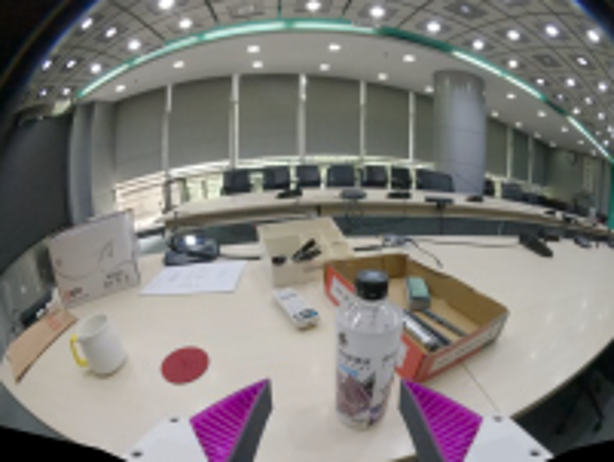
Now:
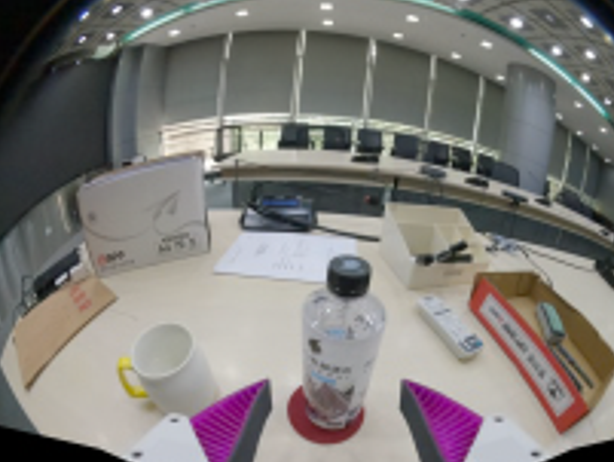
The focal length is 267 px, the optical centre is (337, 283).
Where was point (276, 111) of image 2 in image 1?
[217, 159]
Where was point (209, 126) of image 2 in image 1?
[156, 181]
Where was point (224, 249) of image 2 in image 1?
[149, 280]
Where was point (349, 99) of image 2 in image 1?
[285, 138]
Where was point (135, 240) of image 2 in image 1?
[89, 278]
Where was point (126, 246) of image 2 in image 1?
[82, 283]
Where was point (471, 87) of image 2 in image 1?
[402, 104]
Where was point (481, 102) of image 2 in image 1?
[413, 118]
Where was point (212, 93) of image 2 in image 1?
[157, 147]
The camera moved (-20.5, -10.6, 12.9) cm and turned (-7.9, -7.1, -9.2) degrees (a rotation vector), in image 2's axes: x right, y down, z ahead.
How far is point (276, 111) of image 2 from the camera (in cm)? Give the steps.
In image 1: (217, 159)
Lens distortion: too large to triangulate
Depth by eye ≈ 410.1 cm
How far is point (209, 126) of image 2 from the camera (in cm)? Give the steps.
In image 1: (156, 181)
Lens distortion: too large to triangulate
Depth by eye ≈ 392.3 cm
